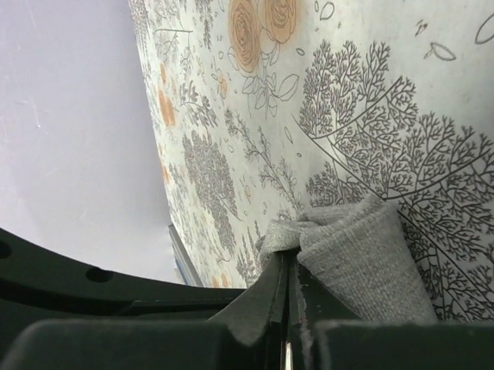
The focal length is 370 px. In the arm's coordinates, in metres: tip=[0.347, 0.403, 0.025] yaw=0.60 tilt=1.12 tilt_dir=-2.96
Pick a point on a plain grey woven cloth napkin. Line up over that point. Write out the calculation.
Plain grey woven cloth napkin: at (355, 255)
Spot straight below the gripper: (329, 243)
Error right in the picture ≈ 0.037 m
Error up in the picture ≈ 0.023 m, ignoring height (the point only appears below the landing spot because of the viewpoint)
Picture right, in the arm's axes = (cos(yaw), sin(yaw)) = (cos(0.60), sin(0.60)) = (0.825, 0.565)
Picture up, in the arm's axes = (-sin(yaw), cos(yaw)) = (-0.565, 0.825)
Move = error right × picture right + error up × picture up = 0.037 × (0.825, 0.565) + 0.023 × (-0.565, 0.825) = (0.018, 0.040) m
Goal = tip + move = (0.347, 0.403) + (0.018, 0.040) = (0.365, 0.443) m
Distance to move = √(0.018² + 0.040²) = 0.044 m
Already lined up (within 0.02 m)? 0.044 ≥ 0.02, so no
